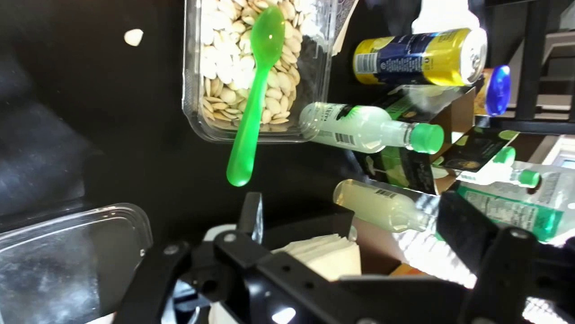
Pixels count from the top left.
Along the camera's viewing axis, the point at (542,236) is 56.4 centimetres out.
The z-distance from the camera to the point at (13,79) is 23.5 centimetres.
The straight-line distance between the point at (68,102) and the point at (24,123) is 3.2 centimetres.
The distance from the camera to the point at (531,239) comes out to 11.2 centimetres.
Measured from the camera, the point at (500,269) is 9.0 centimetres away.
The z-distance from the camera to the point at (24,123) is 24.3 centimetres.
